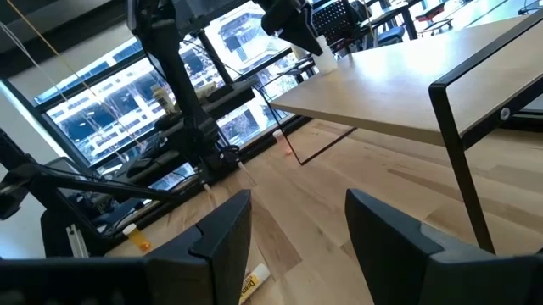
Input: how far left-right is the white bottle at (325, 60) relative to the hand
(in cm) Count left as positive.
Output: -7.4
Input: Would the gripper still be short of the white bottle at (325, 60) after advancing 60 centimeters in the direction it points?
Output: No.
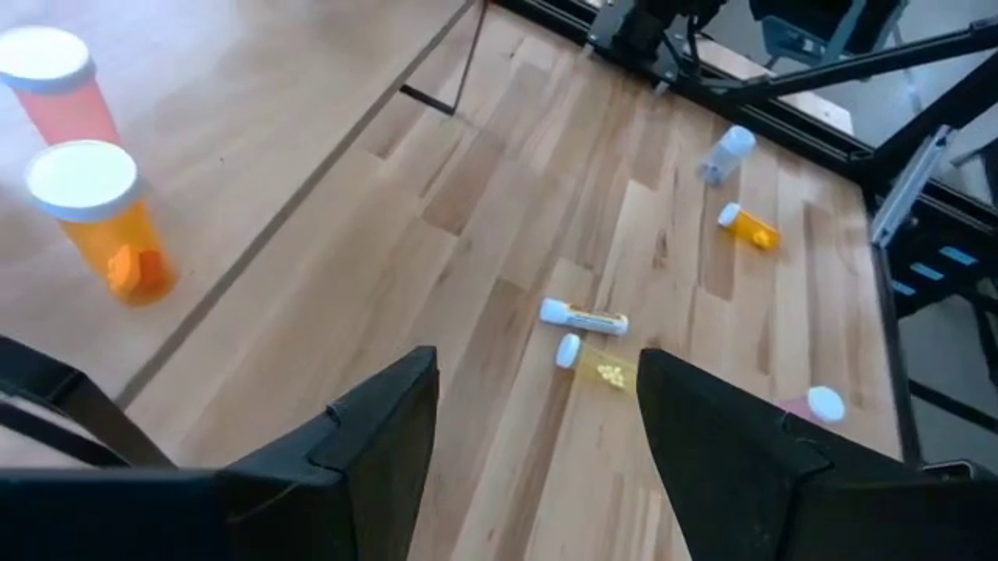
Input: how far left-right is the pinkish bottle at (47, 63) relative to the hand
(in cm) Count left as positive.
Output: +15.8
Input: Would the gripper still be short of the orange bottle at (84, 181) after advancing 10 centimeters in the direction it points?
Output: No.
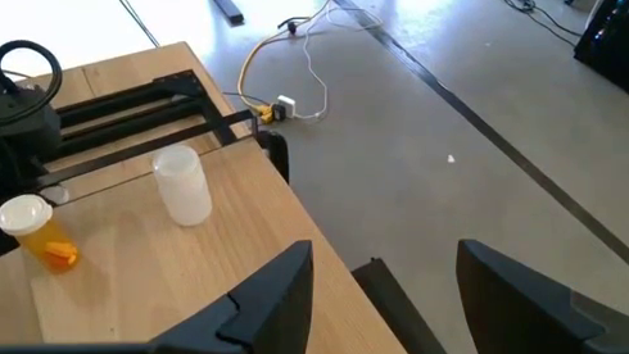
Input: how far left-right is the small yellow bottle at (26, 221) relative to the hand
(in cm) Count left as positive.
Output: +21.1
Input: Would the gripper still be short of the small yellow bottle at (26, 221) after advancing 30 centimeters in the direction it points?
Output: No.
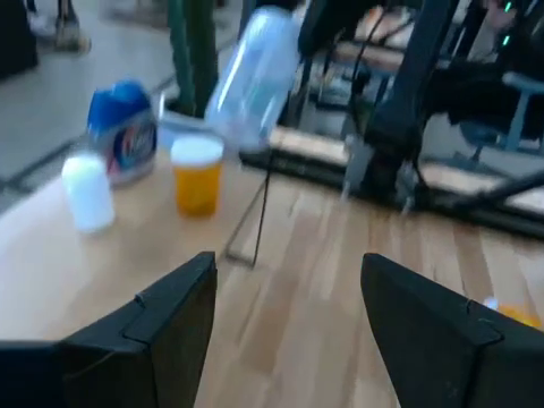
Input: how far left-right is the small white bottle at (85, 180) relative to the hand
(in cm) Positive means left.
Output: +14.9
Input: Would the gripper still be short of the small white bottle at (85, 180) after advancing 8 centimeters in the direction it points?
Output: Yes.
